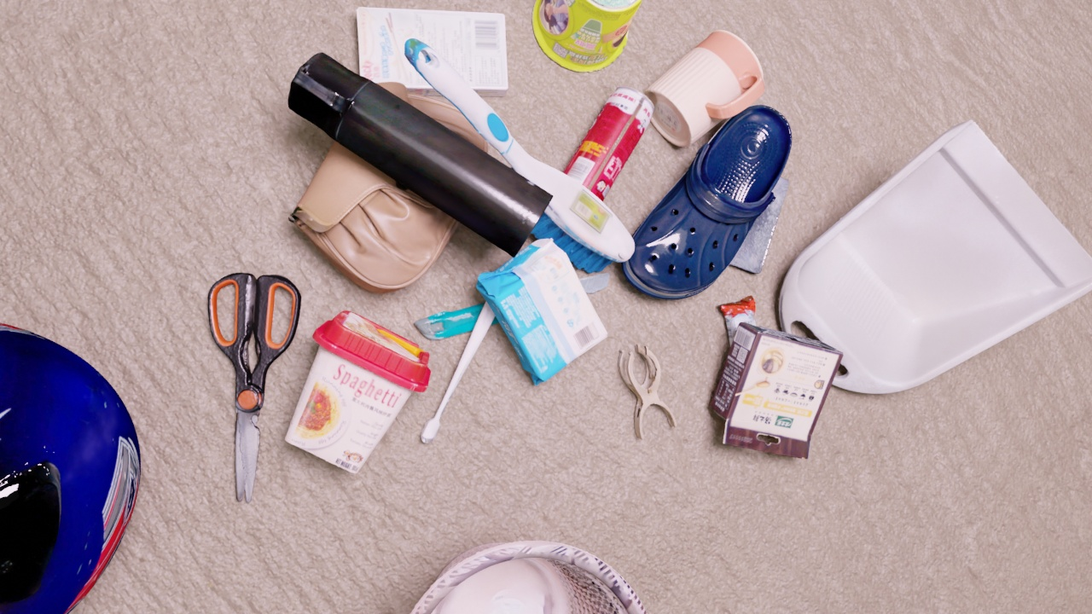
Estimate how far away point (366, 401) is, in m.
0.70
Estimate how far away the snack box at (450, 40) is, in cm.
83.2
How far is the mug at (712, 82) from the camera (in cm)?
84.9
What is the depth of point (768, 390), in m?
0.83
